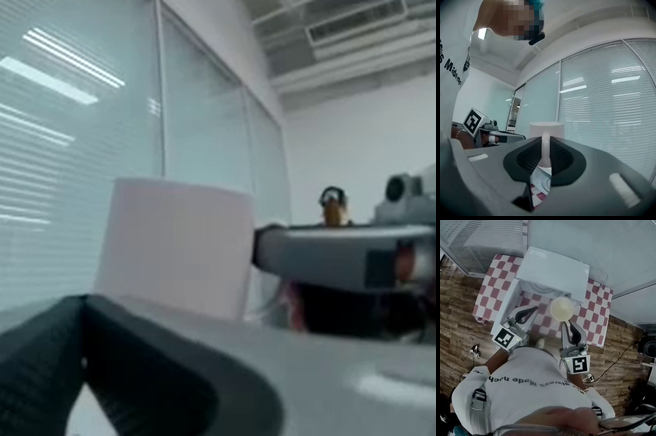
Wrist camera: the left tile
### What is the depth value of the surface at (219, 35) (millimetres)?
Depth: 2139 millimetres.

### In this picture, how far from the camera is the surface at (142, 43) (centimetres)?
Around 119.6 centimetres.

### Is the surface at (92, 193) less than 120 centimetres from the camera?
yes

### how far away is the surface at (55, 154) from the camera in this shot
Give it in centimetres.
About 73.2 centimetres from the camera.

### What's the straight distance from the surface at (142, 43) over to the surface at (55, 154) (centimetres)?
I'd say 77.0 centimetres.

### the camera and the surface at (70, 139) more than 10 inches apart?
yes

